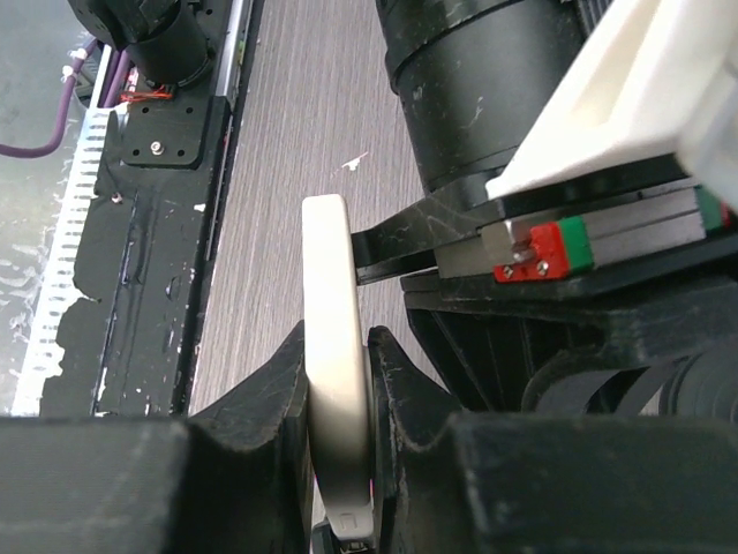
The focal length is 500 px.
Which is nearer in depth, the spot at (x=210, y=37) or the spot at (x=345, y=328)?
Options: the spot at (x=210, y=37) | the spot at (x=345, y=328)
the spot at (x=345, y=328)
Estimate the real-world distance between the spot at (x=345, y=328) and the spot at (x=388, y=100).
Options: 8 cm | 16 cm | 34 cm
34 cm
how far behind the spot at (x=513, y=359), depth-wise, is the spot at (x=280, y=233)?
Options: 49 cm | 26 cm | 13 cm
26 cm
